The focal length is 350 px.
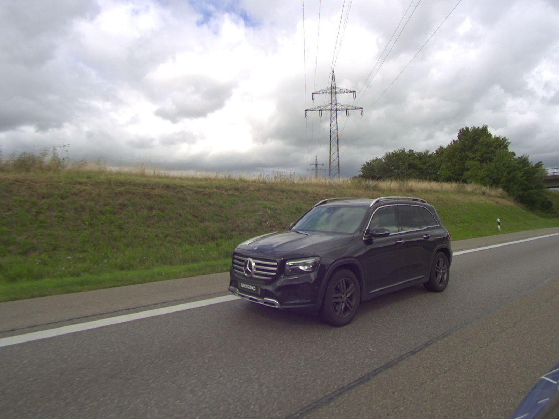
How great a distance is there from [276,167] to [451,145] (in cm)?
4391

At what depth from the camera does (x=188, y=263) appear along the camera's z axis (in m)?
9.60

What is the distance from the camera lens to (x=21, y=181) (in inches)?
391

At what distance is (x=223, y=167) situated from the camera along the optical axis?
52.8ft

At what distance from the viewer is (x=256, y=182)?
54.3 ft

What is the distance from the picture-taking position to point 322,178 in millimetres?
20617

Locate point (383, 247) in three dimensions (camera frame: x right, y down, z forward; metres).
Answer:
(1.49, 0.53, 5.03)

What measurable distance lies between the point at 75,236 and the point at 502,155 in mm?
51260

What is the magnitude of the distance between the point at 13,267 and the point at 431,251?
8554 mm

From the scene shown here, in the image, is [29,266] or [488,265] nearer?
[29,266]

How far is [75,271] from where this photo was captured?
7939 millimetres

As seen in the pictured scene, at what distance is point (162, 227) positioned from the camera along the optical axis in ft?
36.4

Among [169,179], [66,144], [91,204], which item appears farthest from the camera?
[169,179]

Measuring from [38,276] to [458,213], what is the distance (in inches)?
1053

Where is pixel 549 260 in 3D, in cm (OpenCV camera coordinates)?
(770, 140, 1006)

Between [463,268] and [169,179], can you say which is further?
[169,179]

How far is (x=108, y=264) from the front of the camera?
27.9 feet

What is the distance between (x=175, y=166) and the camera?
1457 centimetres

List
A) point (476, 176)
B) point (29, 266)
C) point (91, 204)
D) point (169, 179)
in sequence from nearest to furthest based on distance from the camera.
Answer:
point (29, 266)
point (91, 204)
point (169, 179)
point (476, 176)

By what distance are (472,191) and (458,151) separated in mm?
20170

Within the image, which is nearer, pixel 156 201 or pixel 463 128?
pixel 156 201

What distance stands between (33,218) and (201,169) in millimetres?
7276

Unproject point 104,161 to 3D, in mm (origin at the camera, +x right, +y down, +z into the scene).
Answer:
(-6707, -1766, 13159)
